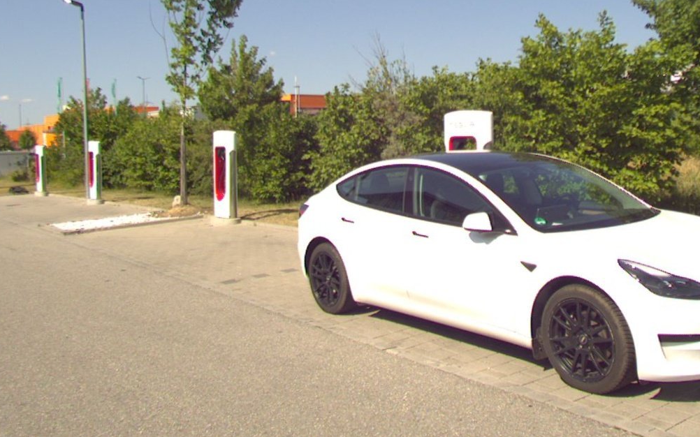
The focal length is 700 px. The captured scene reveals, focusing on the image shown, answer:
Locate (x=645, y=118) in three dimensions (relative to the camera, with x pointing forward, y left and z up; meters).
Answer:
(9.62, -4.24, 1.39)

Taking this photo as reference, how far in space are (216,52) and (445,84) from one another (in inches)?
244

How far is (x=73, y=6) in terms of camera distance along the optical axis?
21.6 meters

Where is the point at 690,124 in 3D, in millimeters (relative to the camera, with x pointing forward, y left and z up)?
(10905, -5560, 1478)

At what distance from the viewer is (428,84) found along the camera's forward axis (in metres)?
11.6

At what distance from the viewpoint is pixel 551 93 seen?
9142mm

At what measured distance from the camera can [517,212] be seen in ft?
15.6

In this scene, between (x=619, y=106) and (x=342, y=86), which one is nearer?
(x=619, y=106)

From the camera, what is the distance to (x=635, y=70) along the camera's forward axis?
9.61 m

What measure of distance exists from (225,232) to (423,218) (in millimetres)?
8284

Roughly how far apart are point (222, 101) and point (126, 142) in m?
3.83

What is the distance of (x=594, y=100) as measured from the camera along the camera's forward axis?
8803 mm

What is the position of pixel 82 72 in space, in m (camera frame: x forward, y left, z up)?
(21.94, 8.22, 4.43)

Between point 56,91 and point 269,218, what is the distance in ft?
240

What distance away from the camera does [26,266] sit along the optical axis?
10109 millimetres

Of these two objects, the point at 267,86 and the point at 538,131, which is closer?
the point at 538,131

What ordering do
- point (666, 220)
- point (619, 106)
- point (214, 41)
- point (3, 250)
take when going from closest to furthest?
point (666, 220)
point (619, 106)
point (3, 250)
point (214, 41)

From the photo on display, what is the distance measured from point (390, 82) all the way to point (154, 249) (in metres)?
5.29

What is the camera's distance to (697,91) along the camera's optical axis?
1106 centimetres

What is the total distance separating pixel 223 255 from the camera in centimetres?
1054

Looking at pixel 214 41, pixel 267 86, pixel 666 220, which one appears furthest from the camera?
pixel 267 86

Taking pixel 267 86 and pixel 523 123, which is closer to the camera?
pixel 523 123

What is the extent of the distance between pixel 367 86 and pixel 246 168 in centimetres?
436
